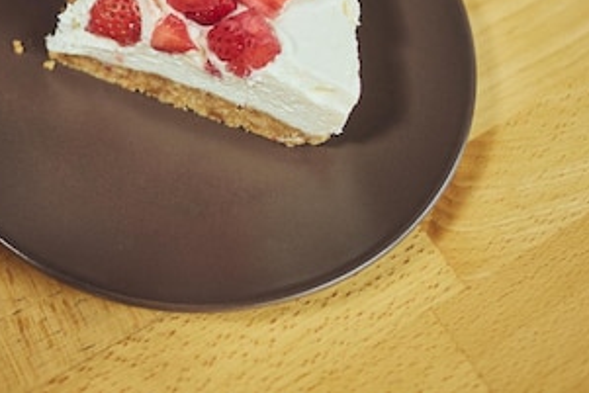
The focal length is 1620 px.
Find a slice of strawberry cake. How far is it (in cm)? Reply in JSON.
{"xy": [229, 28], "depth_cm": 59.6}
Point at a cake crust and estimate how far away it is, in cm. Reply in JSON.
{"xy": [190, 100], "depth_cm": 61.2}
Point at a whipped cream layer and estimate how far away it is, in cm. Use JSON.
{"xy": [300, 32], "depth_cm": 59.8}
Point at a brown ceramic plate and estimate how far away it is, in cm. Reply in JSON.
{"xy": [161, 157], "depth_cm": 58.6}
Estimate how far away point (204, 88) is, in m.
0.609
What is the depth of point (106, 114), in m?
0.597
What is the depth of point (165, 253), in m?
0.559
